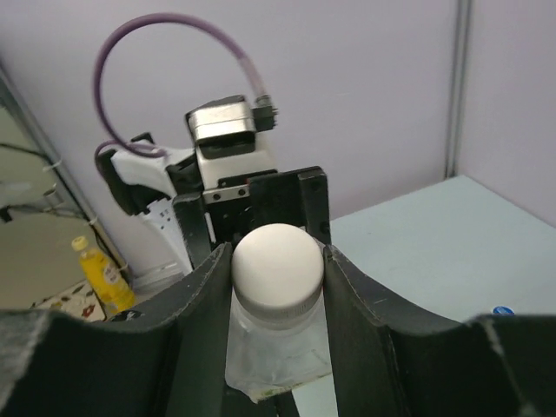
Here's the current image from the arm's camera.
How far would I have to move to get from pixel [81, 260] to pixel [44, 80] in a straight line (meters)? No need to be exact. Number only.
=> 0.38
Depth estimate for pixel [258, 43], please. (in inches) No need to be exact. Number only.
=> 29
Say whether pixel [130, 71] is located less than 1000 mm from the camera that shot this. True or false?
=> true
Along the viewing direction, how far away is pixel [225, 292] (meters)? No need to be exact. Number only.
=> 0.10
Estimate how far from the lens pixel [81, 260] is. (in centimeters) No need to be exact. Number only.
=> 76
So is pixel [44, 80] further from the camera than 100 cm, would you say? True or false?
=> false
